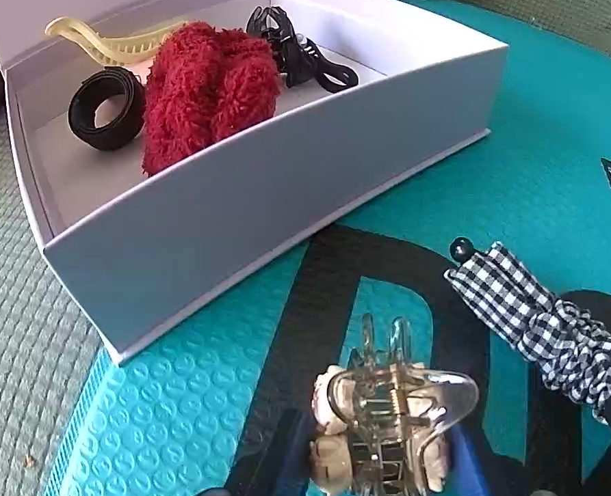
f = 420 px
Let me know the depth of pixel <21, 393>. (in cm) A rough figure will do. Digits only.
14
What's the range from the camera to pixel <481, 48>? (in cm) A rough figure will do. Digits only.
20
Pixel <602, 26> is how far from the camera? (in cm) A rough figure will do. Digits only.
43
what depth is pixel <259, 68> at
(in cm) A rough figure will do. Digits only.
15
